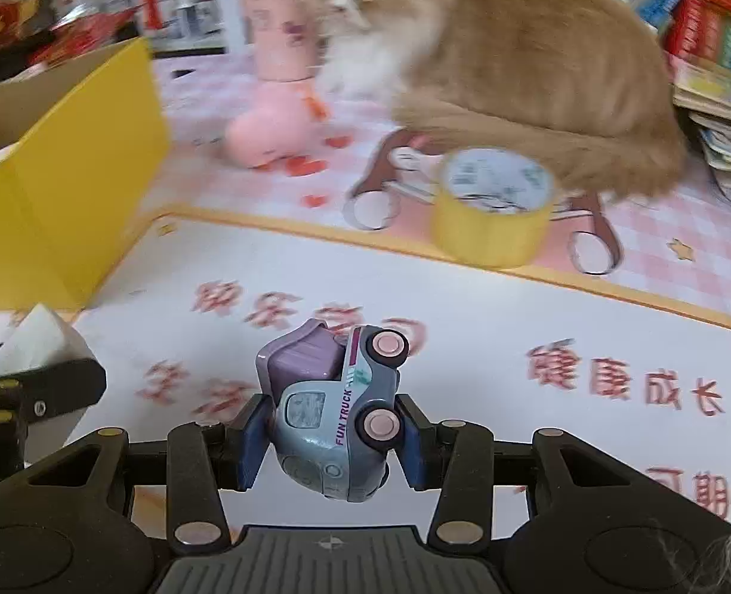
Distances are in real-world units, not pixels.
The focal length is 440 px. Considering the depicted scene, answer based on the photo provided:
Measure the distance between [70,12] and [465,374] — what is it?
0.974 m

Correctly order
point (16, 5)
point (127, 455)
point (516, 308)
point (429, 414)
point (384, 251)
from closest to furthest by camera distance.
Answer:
point (127, 455), point (429, 414), point (516, 308), point (384, 251), point (16, 5)

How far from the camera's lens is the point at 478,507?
0.064 metres

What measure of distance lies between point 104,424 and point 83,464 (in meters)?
0.153

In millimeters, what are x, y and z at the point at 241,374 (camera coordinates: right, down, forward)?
(-64, 40, 223)

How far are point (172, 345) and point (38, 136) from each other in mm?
147

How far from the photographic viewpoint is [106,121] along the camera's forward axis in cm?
26.1

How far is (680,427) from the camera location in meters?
0.197

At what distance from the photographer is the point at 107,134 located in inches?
10.43

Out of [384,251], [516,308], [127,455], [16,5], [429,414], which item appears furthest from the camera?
[16,5]

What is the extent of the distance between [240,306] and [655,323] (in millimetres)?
263

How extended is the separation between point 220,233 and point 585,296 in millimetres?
248

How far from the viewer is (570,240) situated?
295mm

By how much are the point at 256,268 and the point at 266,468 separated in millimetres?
131

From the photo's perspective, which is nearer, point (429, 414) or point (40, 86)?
point (429, 414)

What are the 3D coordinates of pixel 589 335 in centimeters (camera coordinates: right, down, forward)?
(13.3, 2.3, 24.1)

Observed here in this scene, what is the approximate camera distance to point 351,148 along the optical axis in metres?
0.372

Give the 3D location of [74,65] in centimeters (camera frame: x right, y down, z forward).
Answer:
(-26.3, -21.6, 30.4)

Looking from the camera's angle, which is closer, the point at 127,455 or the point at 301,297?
the point at 127,455

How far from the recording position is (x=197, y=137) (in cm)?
39.9

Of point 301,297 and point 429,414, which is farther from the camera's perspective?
point 301,297

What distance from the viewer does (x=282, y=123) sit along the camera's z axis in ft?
1.081

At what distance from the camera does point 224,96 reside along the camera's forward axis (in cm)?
46.6
